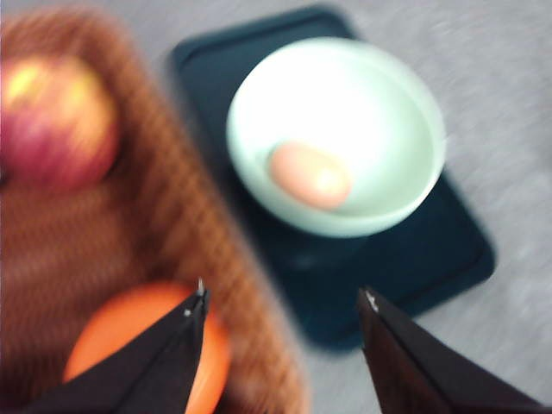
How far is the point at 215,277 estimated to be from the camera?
0.218m

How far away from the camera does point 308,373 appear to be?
0.841ft

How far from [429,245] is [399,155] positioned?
0.242 feet

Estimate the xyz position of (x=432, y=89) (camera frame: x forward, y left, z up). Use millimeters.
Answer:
(355, -131, 106)

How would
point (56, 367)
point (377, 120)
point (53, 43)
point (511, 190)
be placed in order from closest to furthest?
1. point (56, 367)
2. point (53, 43)
3. point (377, 120)
4. point (511, 190)

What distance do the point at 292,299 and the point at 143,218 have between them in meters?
0.115

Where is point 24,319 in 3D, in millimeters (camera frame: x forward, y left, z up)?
(231, 154, -67)

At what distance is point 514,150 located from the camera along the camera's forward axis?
1.140 feet

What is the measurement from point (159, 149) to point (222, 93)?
10.4 centimetres

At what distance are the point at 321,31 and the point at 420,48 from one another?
0.314 feet

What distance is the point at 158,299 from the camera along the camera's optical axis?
19.6 centimetres

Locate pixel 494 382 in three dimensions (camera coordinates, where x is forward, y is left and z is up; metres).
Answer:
(0.076, -0.040, -0.034)

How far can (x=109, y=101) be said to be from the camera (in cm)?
23.5

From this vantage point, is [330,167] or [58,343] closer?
[58,343]

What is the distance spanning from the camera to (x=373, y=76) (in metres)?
0.291

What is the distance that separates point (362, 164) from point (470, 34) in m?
0.202

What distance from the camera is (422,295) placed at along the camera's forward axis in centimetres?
28.3

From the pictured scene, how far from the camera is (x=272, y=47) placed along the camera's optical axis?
0.337m

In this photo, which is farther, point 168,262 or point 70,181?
point 168,262

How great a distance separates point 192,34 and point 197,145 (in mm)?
105

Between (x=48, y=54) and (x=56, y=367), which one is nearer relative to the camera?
(x=56, y=367)

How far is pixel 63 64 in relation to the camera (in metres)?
0.220

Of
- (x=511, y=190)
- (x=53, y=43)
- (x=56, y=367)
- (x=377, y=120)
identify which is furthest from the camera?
(x=511, y=190)
